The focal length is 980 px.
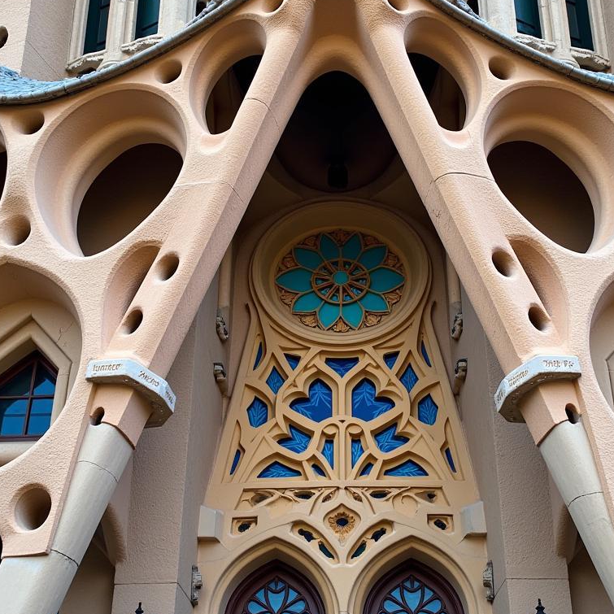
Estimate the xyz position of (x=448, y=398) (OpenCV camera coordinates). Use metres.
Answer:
(1.62, 1.04, 11.16)

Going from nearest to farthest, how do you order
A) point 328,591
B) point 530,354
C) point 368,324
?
point 530,354, point 328,591, point 368,324

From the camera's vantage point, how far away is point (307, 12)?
383 inches

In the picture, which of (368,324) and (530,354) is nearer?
(530,354)

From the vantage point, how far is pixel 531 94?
31.6 ft

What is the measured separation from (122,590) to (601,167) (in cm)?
616

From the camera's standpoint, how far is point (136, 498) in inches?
377

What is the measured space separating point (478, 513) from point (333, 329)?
3.00m

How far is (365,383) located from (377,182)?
269cm

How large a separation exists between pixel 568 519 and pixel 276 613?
3330mm

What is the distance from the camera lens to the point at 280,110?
385 inches

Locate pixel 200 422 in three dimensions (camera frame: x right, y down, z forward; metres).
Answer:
(-1.11, 1.21, 10.24)

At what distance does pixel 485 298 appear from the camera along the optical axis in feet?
27.6

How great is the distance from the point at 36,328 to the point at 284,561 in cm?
354

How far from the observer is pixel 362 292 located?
12160 mm

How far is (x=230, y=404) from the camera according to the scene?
11.3 m

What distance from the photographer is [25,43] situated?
461 inches

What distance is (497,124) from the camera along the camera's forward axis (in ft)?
31.8

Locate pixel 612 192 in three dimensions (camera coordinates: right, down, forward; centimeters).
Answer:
(298, -112, 948)

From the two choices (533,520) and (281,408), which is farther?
(281,408)

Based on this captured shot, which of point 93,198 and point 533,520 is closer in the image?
point 533,520

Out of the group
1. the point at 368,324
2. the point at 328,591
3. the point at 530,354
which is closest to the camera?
the point at 530,354

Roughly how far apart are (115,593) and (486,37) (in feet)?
21.0
